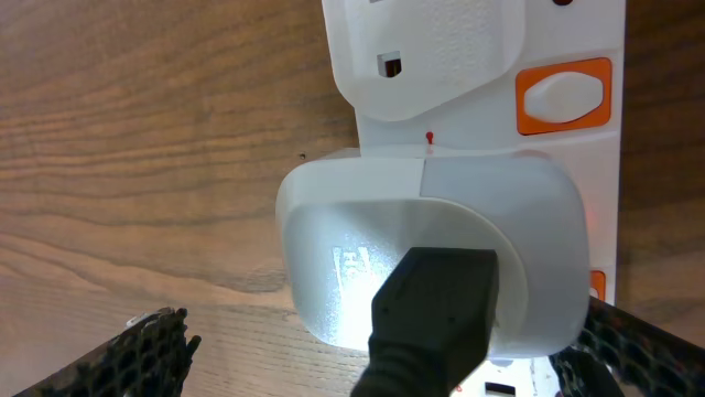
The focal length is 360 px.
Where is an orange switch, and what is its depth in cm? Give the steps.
Pixel: (534, 77)
Edges: (517, 102), (610, 91)
Size in pixels = sqrt((610 - 517)^2 + (102 - 91)^2) = 94 px
Real size: about 2.1 cm
Depth = focal length * real size / size in pixels = 360 * 2.1 / 94 = 8.0 cm
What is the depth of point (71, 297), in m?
0.253
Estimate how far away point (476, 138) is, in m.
0.092
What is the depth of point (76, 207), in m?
0.218
